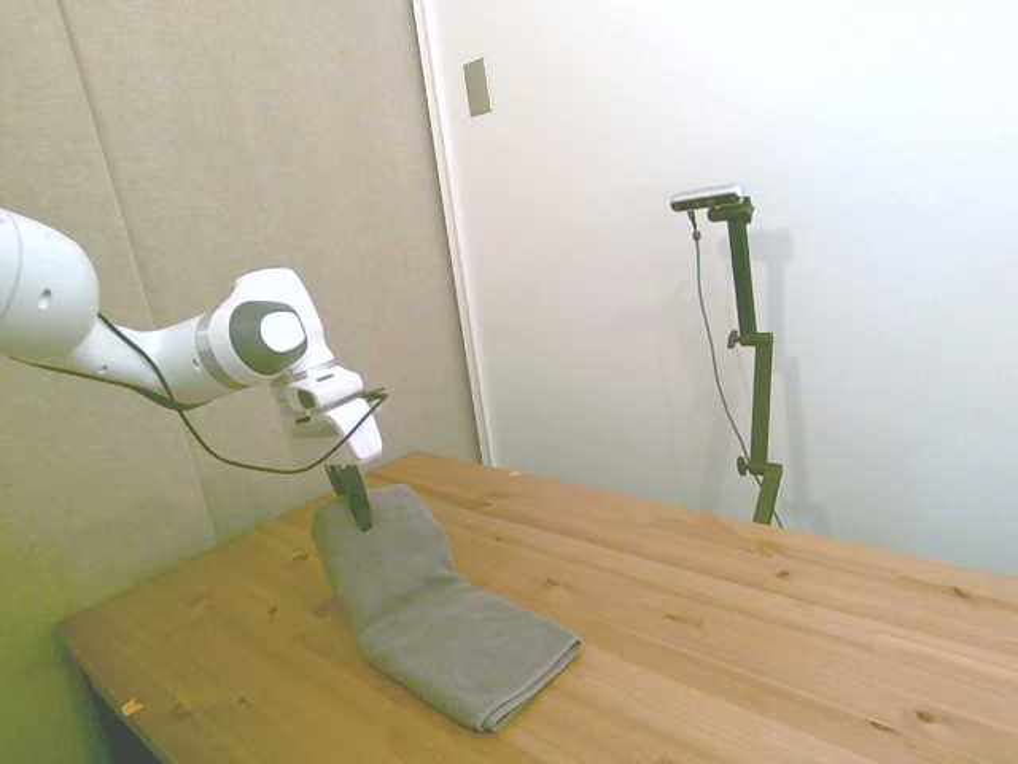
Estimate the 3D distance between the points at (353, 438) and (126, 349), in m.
0.248
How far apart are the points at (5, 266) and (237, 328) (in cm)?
21.7
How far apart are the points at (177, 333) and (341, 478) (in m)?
0.256
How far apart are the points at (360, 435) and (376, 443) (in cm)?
2.2
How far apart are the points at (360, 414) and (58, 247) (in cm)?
33.2
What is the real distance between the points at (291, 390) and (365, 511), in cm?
18.4
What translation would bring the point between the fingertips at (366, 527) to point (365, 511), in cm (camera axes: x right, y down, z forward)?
0.1, -2.3, -1.1
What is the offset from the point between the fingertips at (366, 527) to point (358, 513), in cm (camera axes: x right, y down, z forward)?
-0.6, -2.2, -1.8
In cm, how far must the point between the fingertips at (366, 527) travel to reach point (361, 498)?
4.3
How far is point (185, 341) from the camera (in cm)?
66.6
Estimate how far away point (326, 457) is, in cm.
78.7
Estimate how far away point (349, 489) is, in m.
0.792
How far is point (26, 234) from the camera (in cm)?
45.8
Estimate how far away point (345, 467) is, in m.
0.784
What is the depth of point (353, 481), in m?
0.796
